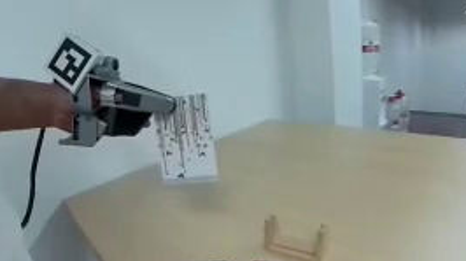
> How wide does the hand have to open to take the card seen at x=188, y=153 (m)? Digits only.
0.083
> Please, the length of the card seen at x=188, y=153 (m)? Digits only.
0.127
